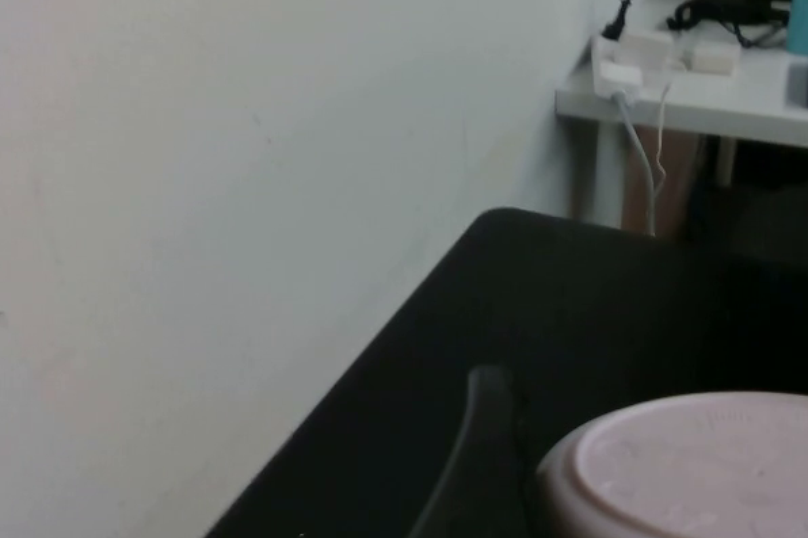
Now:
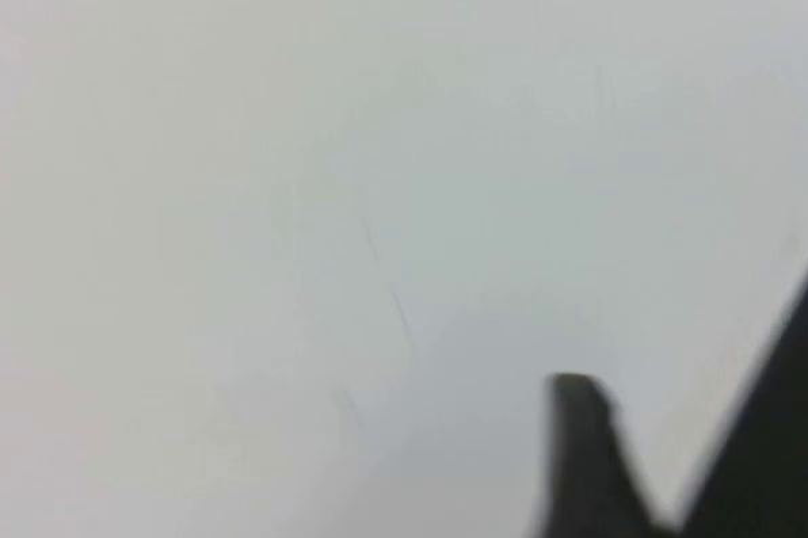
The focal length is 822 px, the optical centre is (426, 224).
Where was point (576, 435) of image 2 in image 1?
on the gripper
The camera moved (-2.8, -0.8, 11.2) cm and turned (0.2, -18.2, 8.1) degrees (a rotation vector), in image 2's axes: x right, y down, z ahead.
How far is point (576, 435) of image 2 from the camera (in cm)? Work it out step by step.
Match in image 1: it moves with the camera, so can't triangulate
Depth by eye ≈ 9.3 cm
